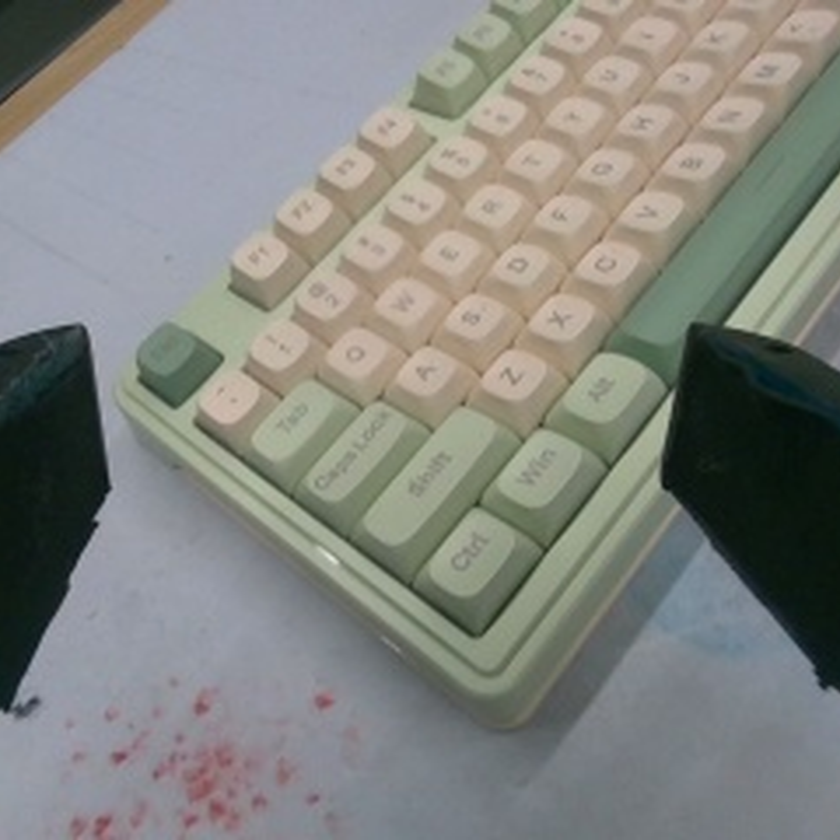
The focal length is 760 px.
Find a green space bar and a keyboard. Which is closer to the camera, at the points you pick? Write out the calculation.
Green space bar: pixel (705, 281), depth ≈ 17.2 cm
Keyboard: pixel (631, 169), depth ≈ 19.6 cm
Compare the depths: 17.2 < 19.6
Closer to the camera: green space bar
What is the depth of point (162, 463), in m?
0.24
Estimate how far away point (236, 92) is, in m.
0.35
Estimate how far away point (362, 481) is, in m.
0.17
